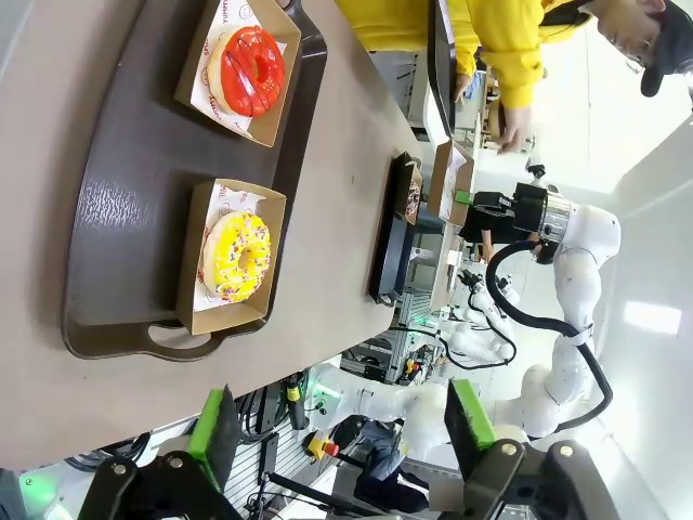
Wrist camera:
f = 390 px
**How far is the spot at pixel (55, 372) to the spot at pixel (659, 107)? Measure in mm.**
4500

**From where this photo was taken, how far away is the spot at pixel (659, 107)? Measure in mm.**
2756

**Depth ordering question: the spot at pixel (603, 246) in front of the spot at pixel (239, 484) relative to the camera? Write 1 for yes and 0 for no.**
1

**The spot at pixel (55, 372) vs the spot at pixel (244, 366): is the first one farther from the camera? Write 1 for yes and 0 for no.**
0

**What distance separates the spot at pixel (12, 166) from the camera? Measure in mm.**
179

**Range to the spot at pixel (639, 457)? Measure in mm.**
2147

